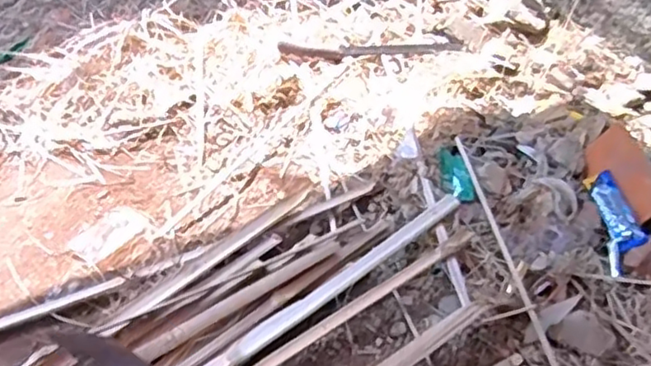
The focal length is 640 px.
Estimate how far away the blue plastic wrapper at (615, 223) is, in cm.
104.7
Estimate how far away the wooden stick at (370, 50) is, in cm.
135.5
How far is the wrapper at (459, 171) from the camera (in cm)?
113.0
